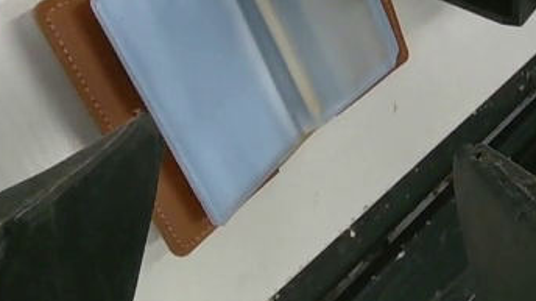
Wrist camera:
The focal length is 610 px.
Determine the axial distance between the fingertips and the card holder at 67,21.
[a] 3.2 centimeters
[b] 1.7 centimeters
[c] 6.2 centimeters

[c] 6.2 centimeters

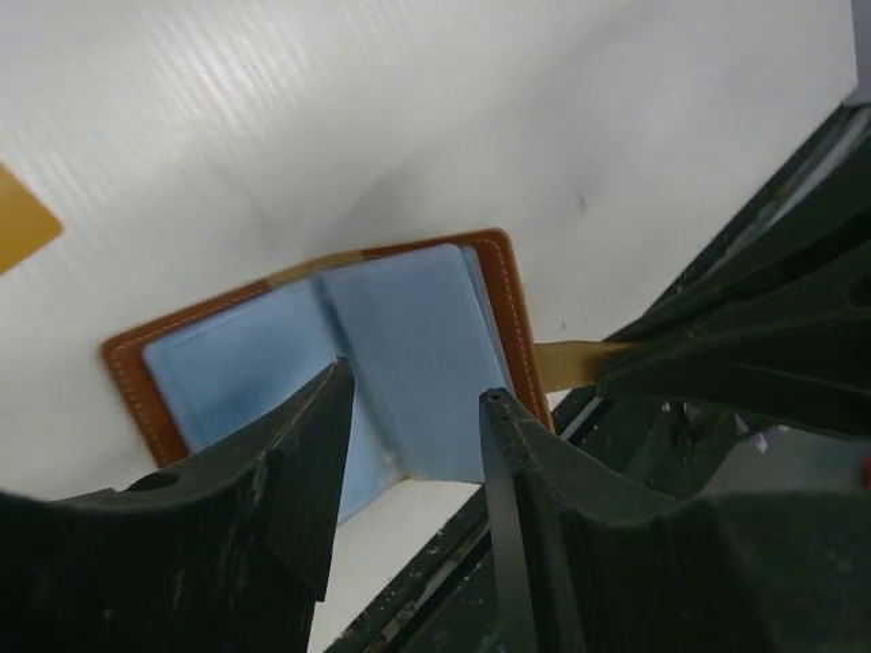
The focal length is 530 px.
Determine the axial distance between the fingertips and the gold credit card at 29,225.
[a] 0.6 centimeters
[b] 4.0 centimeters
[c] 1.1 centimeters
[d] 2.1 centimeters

[b] 4.0 centimeters

